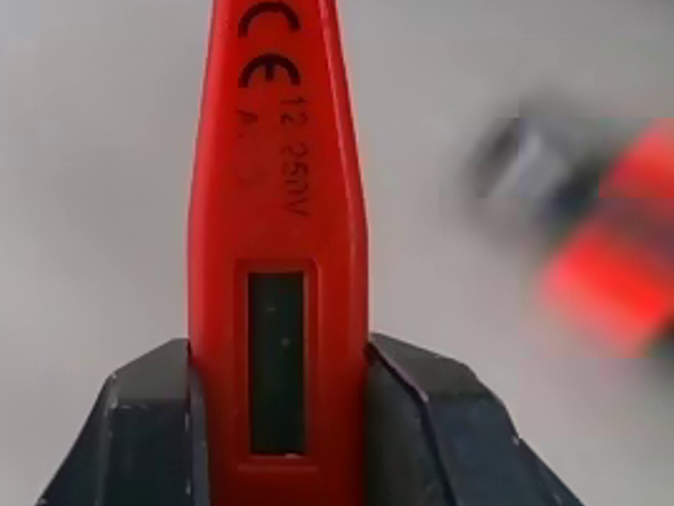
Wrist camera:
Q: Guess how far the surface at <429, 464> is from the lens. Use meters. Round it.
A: 0.07
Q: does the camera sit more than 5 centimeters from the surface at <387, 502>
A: yep
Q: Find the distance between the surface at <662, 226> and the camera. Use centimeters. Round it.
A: 15
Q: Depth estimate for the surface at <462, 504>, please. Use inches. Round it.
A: 3
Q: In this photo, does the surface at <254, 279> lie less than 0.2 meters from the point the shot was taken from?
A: yep
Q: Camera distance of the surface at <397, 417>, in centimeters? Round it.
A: 8
